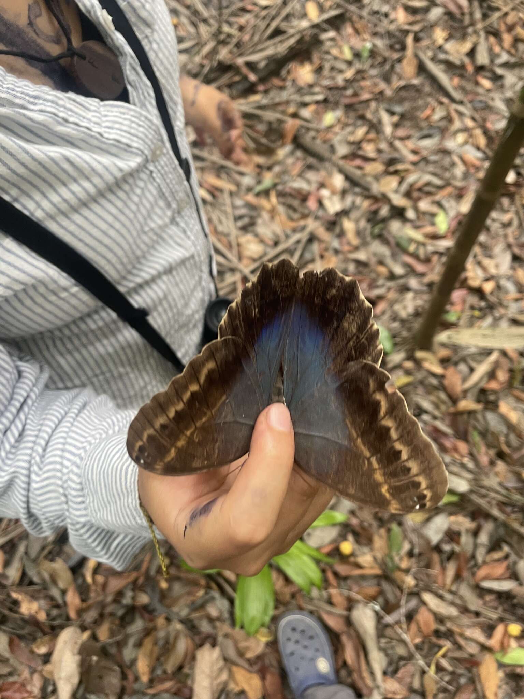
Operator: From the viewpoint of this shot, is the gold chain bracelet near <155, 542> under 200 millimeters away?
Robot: no
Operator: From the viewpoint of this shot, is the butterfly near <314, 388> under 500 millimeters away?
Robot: yes
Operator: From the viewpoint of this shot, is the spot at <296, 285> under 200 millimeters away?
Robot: no
